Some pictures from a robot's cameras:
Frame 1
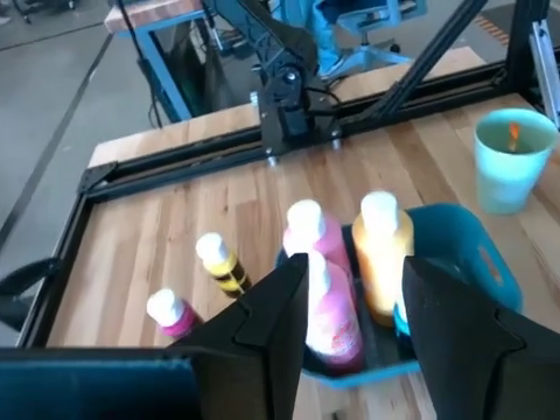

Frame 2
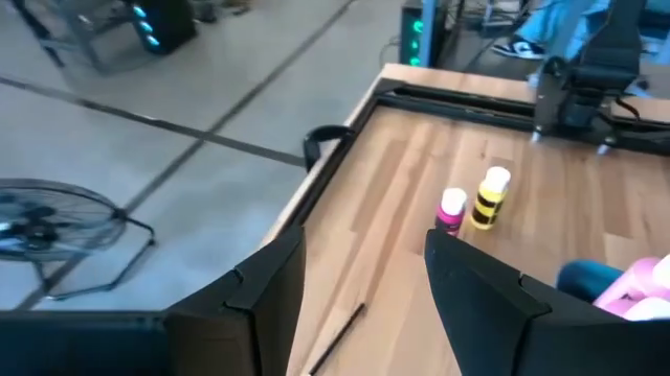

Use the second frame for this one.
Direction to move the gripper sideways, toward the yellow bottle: right.
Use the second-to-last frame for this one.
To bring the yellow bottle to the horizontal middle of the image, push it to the left.
